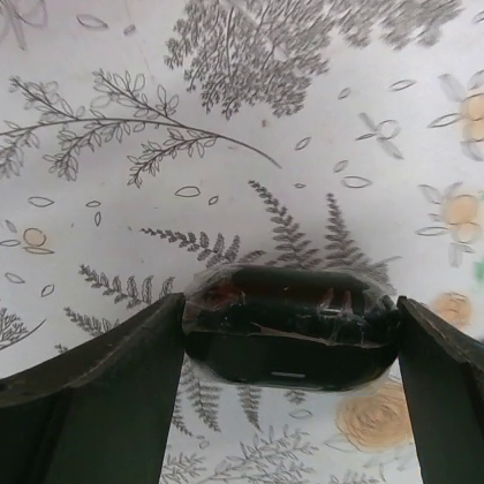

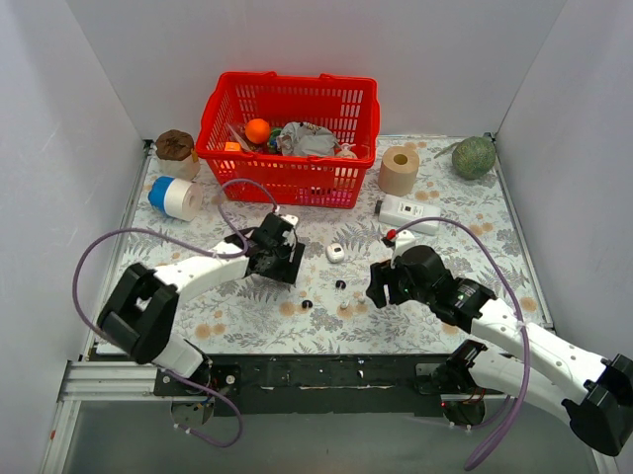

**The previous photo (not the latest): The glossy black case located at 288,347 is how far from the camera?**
12.7 centimetres

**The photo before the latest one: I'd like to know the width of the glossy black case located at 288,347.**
3.5 centimetres

